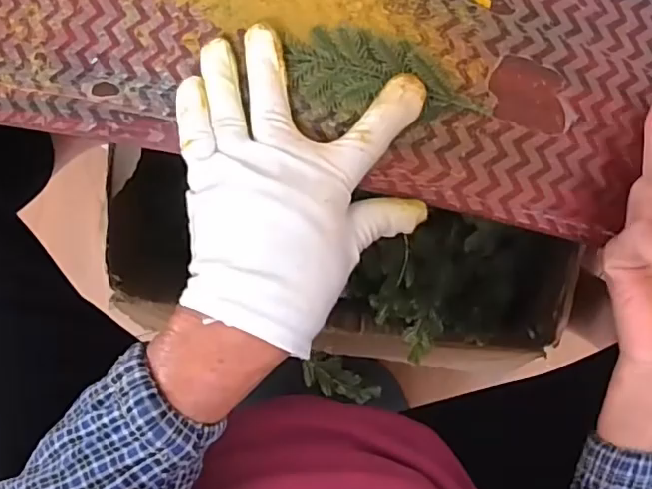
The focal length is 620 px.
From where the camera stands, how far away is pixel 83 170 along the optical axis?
2.425 ft

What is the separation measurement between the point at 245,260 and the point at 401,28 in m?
0.157

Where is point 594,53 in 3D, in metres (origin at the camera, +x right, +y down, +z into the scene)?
(0.160, -0.115, 0.329)

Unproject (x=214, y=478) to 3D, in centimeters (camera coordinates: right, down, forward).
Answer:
(-6.3, 13.1, 32.4)

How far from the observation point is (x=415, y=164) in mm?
342

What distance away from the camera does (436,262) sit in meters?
0.525

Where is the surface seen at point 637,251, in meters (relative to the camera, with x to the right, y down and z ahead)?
(0.160, 0.002, 0.288)

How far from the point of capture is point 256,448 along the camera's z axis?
34.6 cm

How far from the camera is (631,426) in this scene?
0.974ft

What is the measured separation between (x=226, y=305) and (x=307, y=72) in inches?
5.36

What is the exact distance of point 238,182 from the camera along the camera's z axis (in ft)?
0.977

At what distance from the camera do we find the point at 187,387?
0.272m

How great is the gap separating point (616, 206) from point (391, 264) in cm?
22.3

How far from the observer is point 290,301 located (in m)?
0.281

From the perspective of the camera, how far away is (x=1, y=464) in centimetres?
37.5
